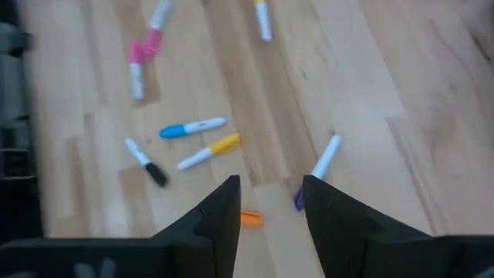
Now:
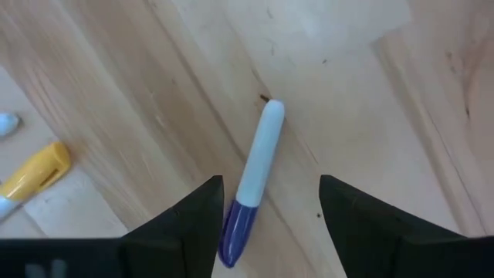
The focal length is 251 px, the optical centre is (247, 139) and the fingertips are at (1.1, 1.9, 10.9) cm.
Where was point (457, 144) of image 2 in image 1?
[429, 177]
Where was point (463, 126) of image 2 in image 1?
[432, 168]
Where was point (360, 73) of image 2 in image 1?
[379, 131]
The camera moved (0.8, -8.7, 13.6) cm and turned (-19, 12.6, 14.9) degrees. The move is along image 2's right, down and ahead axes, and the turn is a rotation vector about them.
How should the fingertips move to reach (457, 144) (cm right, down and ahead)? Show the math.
Same point in image 1: (429, 177)
Lens distortion: small
Without the rotation = (429, 177) rotated by (19, -12.6, -14.9) degrees = (353, 57)
Shift in x = 353 - 457 = -104 px
Pixels from centre = 353 - 247 = 106 px
Depth = (focal length * move right - pixels from centre * move ahead) / shift = (251 * 0.8 - 106 * 13.6) / (-104) = (200.8 - 1441.6) / (-104) = -1240.8 / (-104) = 11.9 cm
Right of the camera = (x - centre x) * depth / focal length = (457 - 247) * 11.9 / 251 = 10.0 cm
Down from the camera = (y - centre y) * depth / focal length = (144 - 139) * 11.9 / 251 = 0.2 cm
Offset = (right, down, depth) - fingertips = (10.0, 0.2, 11.9) - (1.1, 1.9, 10.9) = (8.9, -1.7, 1.0) cm
Would the fingertips close on that exact spot? no
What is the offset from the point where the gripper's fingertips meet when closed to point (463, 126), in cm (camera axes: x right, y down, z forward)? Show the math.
Same point in image 1: (432, 168)
Lens distortion: small
Without the rotation = (432, 168) rotated by (19, -12.6, -14.9) degrees = (355, 47)
Shift in x = 355 - 463 = -108 px
Pixels from centre = 355 - 247 = 108 px
Depth = (focal length * move right - pixels from centre * move ahead) / shift = (251 * 0.8 - 108 * 13.6) / (-108) = (200.8 - 1468.8) / (-108) = -1268 / (-108) = 11.7 cm
Right of the camera = (x - centre x) * depth / focal length = (463 - 247) * 11.7 / 251 = 10.1 cm
Down from the camera = (y - centre y) * depth / focal length = (126 - 139) * 11.7 / 251 = -0.6 cm
Offset = (right, down, depth) - fingertips = (10.1, -0.6, 11.7) - (1.1, 1.9, 10.9) = (9.0, -2.5, 0.8) cm
Would the fingertips close on that exact spot? no
